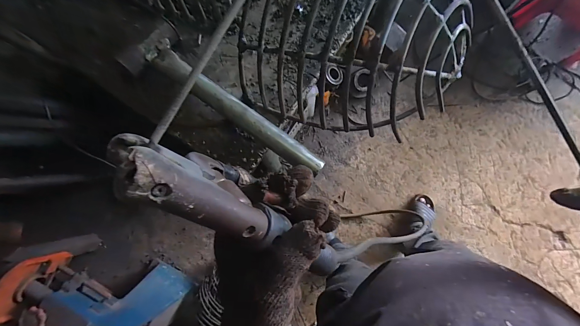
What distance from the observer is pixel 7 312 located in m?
0.81

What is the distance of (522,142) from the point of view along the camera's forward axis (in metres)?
1.20

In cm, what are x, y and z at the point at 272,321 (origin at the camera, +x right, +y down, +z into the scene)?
(-1.2, 11.5, 20.6)

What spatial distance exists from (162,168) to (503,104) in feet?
4.80

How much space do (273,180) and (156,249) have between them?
1150 mm

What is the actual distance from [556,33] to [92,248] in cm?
210.0

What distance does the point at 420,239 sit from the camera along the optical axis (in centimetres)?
93.3

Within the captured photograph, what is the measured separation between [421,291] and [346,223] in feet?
3.17

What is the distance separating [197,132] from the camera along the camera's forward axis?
0.32 m

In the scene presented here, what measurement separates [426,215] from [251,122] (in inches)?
41.02

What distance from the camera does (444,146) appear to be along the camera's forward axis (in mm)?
1207

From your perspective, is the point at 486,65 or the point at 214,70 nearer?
the point at 214,70

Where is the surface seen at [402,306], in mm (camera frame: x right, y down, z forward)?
(94, 120, 240)

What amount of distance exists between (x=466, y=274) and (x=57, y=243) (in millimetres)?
1228

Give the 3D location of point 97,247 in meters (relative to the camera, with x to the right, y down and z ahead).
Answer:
(-0.784, 0.344, 1.166)

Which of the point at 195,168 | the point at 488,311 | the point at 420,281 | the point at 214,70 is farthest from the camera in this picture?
the point at 214,70

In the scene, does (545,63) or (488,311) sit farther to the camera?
(545,63)

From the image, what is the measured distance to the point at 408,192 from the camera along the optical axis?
46.58 inches

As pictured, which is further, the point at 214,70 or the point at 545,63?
the point at 545,63

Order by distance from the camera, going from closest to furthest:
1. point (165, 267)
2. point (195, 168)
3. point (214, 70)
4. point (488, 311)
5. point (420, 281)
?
point (195, 168), point (488, 311), point (420, 281), point (214, 70), point (165, 267)

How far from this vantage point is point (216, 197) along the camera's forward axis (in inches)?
6.56

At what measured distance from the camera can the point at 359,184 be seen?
1.20 metres

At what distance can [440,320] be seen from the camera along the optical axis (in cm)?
21.3
